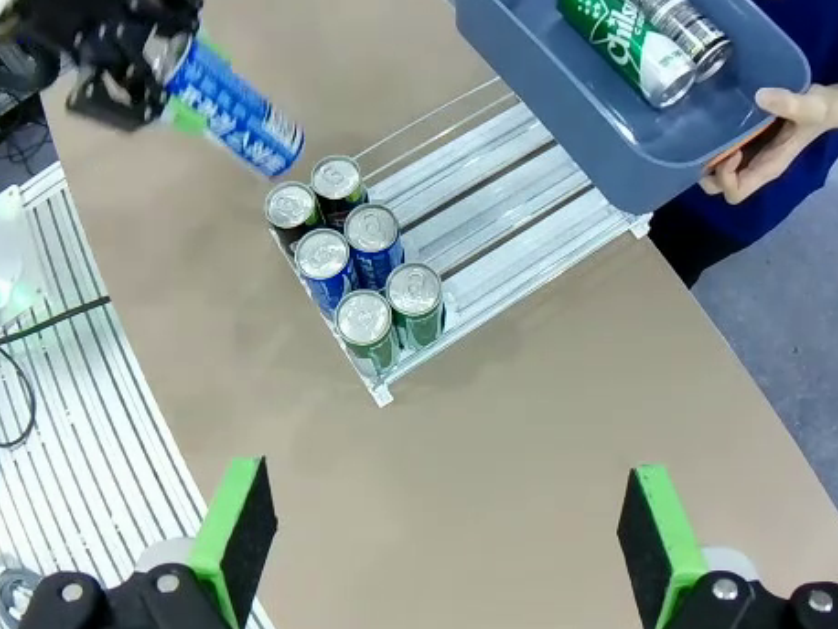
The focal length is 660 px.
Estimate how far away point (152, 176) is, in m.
0.807
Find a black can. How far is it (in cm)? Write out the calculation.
Pixel: (293, 209)
Edges: (273, 230), (312, 191)
Apparent size = √((312 - 273)² + (230 - 191)²) = 55 px
Physical size ≈ 5.5 cm
Distance from the camera = focal length × physical size / apparent size = 660 × 5.5 / 55 = 66.0 cm
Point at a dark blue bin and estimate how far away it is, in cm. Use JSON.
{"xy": [643, 154], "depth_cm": 42.6}
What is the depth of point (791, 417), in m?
1.582
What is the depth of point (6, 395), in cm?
84.4
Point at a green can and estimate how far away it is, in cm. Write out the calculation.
Pixel: (414, 286)
Edges: (392, 308), (441, 302)
Apparent size = √((441 - 392)² + (308 - 302)²) = 49 px
Physical size ≈ 4.4 cm
Distance from the camera = focal length × physical size / apparent size = 660 × 4.4 / 49 = 59.3 cm
